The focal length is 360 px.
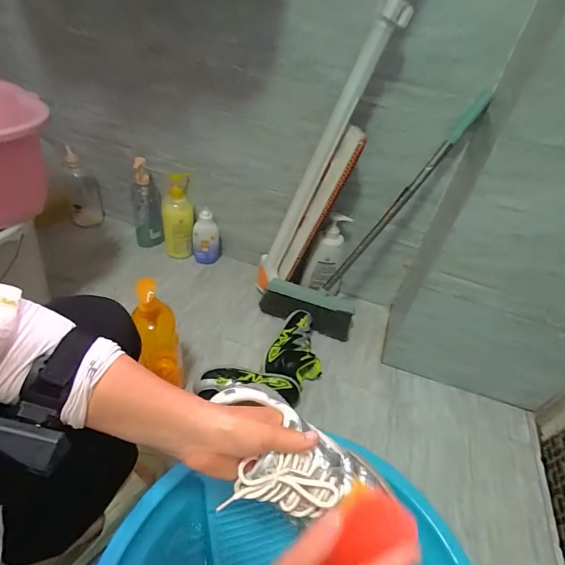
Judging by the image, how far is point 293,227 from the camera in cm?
93.7

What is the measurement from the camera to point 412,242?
89.7 centimetres

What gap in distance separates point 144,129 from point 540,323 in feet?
3.53

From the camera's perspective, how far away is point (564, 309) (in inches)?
25.72

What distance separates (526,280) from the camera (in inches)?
25.29

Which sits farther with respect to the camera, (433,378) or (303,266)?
(303,266)

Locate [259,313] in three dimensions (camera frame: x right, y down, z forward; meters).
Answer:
(-0.061, 0.085, 0.968)

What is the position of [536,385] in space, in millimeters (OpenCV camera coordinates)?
(552, 224, 776)

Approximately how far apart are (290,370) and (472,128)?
2.011ft

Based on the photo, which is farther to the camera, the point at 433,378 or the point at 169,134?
the point at 169,134

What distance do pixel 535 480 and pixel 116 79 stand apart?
1281 mm

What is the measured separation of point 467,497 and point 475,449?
99 mm

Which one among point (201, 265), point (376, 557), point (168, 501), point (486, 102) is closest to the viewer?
point (376, 557)

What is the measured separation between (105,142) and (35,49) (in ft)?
0.81

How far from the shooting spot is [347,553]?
271 mm

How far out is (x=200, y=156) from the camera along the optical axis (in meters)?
0.95

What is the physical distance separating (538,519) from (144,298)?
31.98 inches

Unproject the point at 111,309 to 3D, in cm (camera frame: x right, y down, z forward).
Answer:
(-19.9, 3.2, 41.5)

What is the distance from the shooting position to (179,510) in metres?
0.51

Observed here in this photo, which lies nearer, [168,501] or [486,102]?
[168,501]

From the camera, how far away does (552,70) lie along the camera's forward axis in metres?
0.46

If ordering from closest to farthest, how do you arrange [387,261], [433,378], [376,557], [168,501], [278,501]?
[376,557] → [278,501] → [168,501] → [433,378] → [387,261]

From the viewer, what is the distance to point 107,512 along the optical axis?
54.4cm
